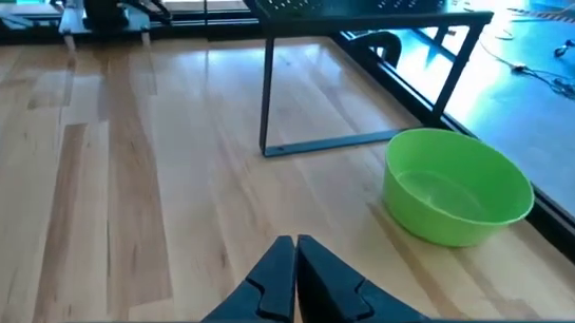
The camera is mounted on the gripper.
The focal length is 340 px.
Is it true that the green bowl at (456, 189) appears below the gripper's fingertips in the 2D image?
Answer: no
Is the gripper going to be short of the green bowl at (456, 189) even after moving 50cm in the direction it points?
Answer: no
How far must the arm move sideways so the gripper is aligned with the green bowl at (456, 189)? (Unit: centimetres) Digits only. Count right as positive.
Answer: +17.8
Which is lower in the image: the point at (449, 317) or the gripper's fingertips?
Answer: the point at (449, 317)
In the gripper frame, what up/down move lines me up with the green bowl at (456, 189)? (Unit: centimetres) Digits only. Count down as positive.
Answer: +6.0
